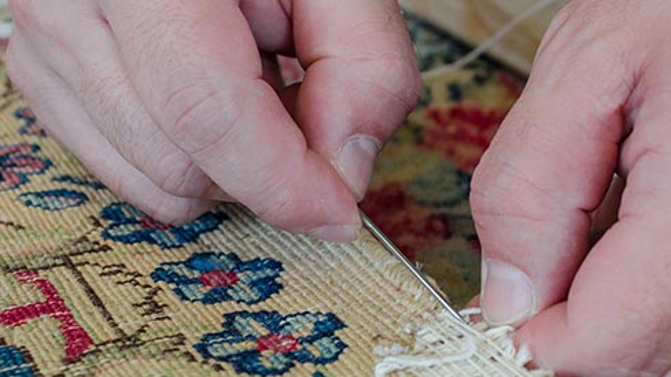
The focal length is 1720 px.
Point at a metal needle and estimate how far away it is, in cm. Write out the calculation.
Position in the image: (408, 265)
Edge pixels: (358, 211), (464, 322)
Size in the image = √((464 - 358)² + (322 - 211)²) = 153 px
Actual size ≈ 3.1 cm
Depth = focal length × actual size / size in the image = 1720 × 3.1 / 153 = 34.8 cm
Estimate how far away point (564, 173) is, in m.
0.300
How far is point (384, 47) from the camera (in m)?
0.349
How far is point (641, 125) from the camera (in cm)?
29.2
